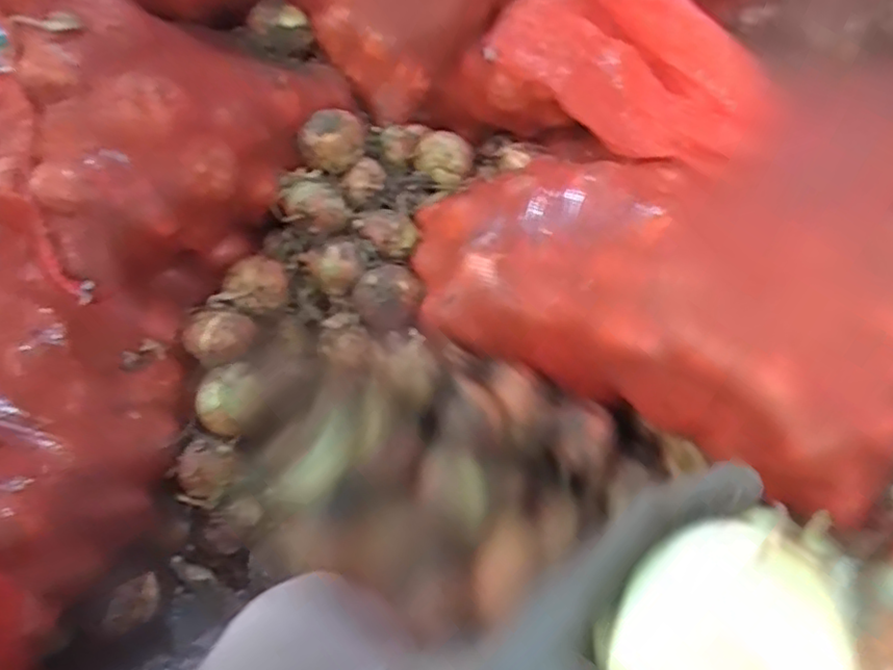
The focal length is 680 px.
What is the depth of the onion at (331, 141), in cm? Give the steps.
Opposite edges: (297, 141), (365, 141)
True size: about 9.4 cm
Apparent size = 365 - 297 = 68 px
Depth = focal length * true size / apparent size = 680 * 9.4 / 68 = 94.0 cm
